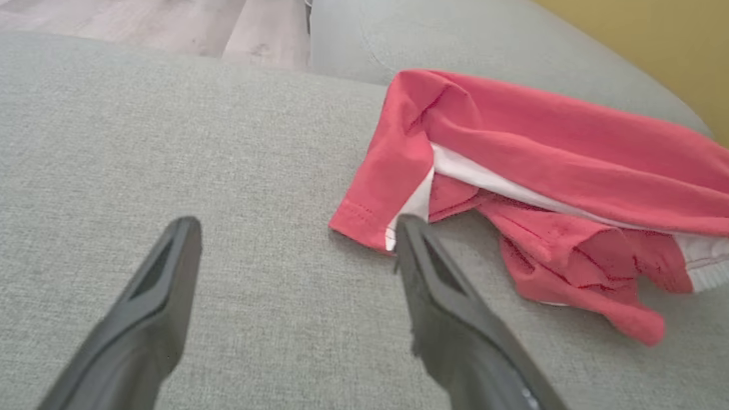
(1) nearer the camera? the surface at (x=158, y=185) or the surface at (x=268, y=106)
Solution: the surface at (x=158, y=185)
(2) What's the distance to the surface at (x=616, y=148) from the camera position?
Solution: Depth: 27.0 centimetres.
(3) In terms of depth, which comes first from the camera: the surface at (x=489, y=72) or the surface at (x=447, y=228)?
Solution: The surface at (x=447, y=228) is closest.
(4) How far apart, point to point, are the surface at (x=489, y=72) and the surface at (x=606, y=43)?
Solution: approx 59.2 centimetres
